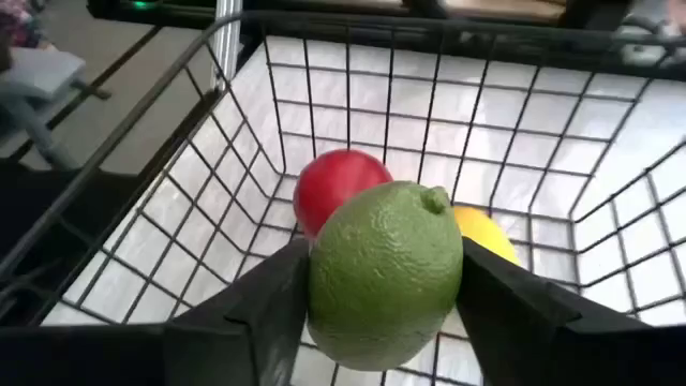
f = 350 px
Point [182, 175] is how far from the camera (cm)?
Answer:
32.4 centimeters
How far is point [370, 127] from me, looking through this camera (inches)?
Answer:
13.6 inches
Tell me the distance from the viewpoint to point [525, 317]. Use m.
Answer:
0.067 meters
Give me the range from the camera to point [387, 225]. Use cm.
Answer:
8.7 centimeters
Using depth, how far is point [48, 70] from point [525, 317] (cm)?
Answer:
66.2 centimeters
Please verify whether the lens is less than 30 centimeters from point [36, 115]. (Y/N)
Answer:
N
